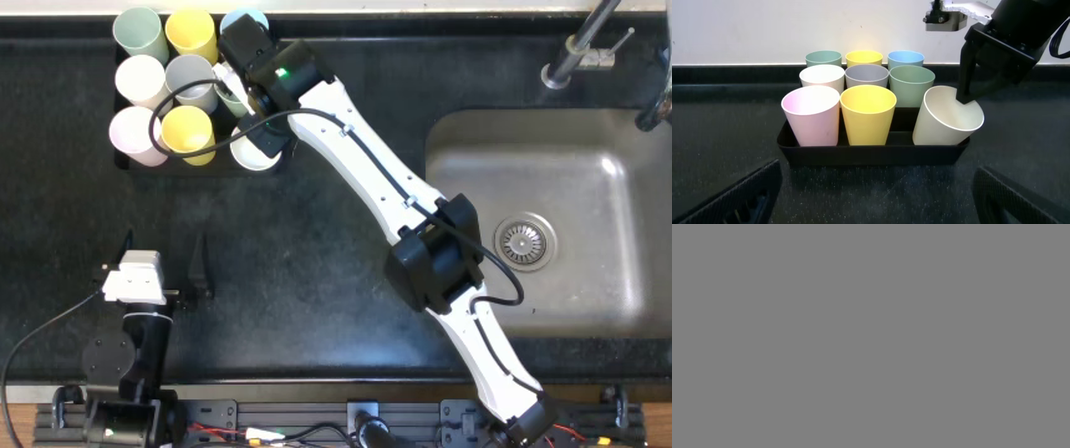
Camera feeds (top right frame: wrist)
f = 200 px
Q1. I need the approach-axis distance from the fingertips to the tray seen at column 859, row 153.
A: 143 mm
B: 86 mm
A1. A

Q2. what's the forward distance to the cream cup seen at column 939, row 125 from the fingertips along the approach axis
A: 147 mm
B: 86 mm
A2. A

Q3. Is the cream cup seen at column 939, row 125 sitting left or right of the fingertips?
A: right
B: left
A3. A

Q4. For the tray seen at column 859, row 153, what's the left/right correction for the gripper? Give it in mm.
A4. Left: 19 mm

